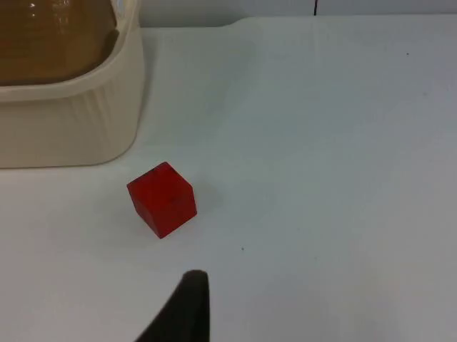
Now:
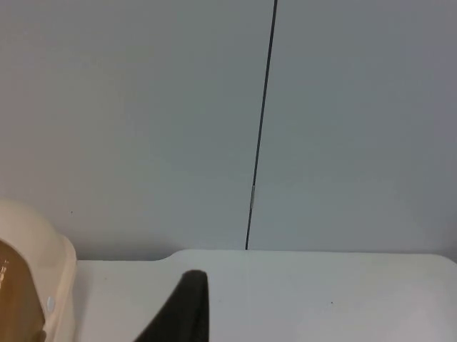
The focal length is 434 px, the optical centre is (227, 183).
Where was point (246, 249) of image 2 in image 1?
[315, 15]
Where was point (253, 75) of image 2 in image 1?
out of view
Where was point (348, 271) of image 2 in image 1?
[428, 28]
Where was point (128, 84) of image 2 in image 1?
out of view
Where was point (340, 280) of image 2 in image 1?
[417, 36]
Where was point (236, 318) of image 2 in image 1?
[304, 67]
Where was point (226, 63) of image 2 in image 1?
out of view
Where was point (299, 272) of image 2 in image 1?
[372, 31]
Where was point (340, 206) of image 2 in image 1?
out of view
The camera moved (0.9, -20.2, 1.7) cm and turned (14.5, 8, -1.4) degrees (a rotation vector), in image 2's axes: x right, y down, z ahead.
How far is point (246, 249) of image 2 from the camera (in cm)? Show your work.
In image 1: (315, 15)
Lens distortion: small
With the camera's turn undone = (315, 15) rotated by (-14.5, -8, 1.4) degrees = (252, 136)
Parallax in y = 136 - 249 = -113 px
Pixels from centre = 136 - 183 = -47 px
Depth = (focal length · move down - pixels from centre · move ahead) / parallax = (434 · (-20.2) - (-47) · 1.7) / (-113) = (-8766.8 - (-79.9)) / (-113) = -8686.9 / (-113) = 76.9 cm
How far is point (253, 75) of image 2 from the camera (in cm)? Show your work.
In image 1: out of view, so can't triangulate
Depth ≈ 56.1 cm
